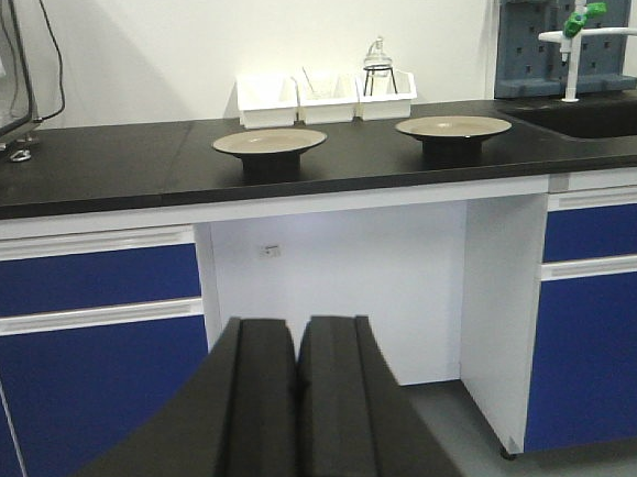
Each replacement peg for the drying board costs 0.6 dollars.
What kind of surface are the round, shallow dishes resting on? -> A black lab-style countertop
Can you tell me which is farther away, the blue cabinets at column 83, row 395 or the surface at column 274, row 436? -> The more distant is the blue cabinets at column 83, row 395.
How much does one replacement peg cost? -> One replacement peg costs 0.6 dollars.
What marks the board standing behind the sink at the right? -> The blue-grey board is dotted with small holes and pegs.
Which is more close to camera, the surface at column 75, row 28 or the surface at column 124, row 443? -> The surface at column 124, row 443 is closer to the camera.
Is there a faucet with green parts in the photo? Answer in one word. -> Yes
